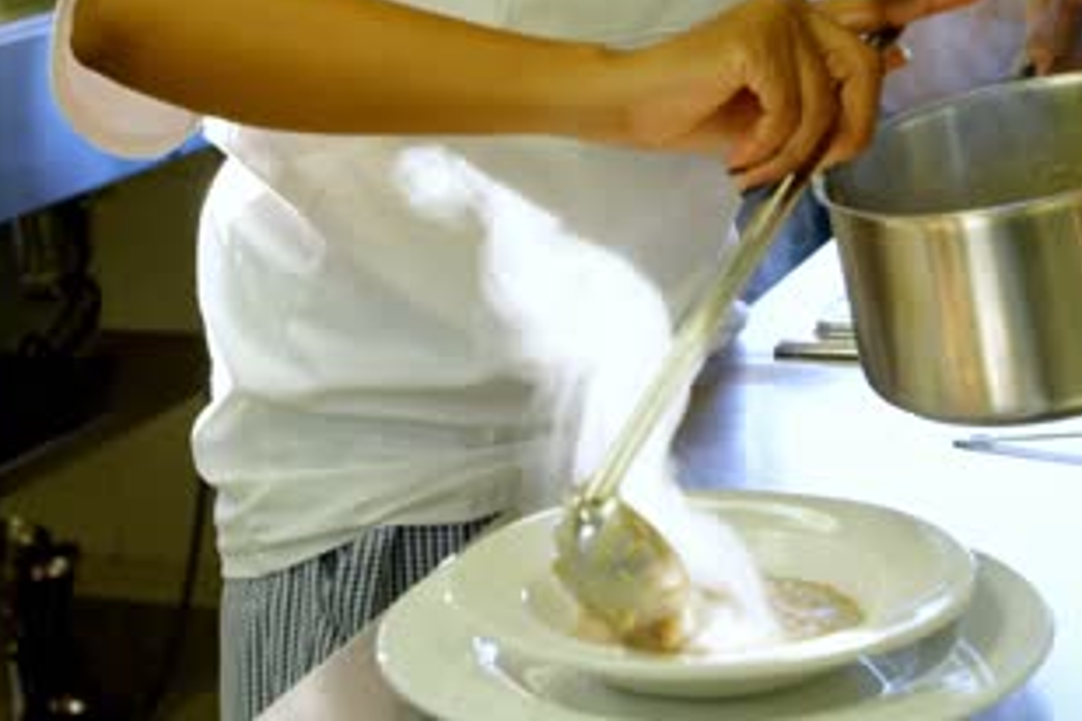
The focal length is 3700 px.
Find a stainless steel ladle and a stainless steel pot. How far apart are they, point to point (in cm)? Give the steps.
Stainless steel ladle: pixel (597, 505), depth: about 166.7 cm
Stainless steel pot: pixel (1041, 246), depth: about 174.4 cm
Offset across the image: about 24.0 cm
Depth offset = 174.4 - 166.7 = 7.7 cm
Straight-line distance = sqrt(offset across the image^2 + depth offset^2) = sqrt(24.0^2 + 7.7^2) = 25.2 cm
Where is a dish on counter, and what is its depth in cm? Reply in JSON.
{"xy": [782, 544], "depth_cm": 178.8}
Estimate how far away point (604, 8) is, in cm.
209.9
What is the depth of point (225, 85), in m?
1.791
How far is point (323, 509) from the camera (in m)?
2.083
